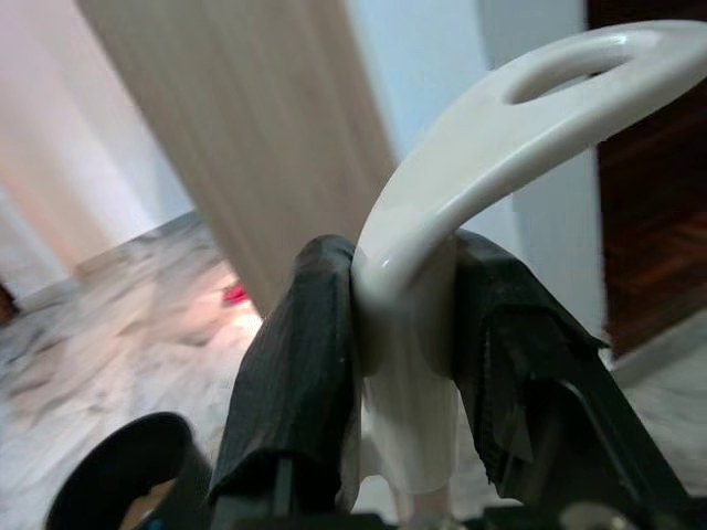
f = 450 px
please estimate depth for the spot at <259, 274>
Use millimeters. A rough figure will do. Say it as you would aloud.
one thousand fifty-six millimetres
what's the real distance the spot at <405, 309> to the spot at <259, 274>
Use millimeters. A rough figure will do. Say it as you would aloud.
one thousand thirteen millimetres
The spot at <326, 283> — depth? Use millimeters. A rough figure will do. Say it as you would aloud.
sixty-five millimetres
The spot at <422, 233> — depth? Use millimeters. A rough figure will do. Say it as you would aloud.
sixty-three millimetres
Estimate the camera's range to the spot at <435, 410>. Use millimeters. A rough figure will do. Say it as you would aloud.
ninety-two millimetres
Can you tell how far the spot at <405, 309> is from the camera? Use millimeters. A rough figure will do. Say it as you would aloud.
seventy millimetres
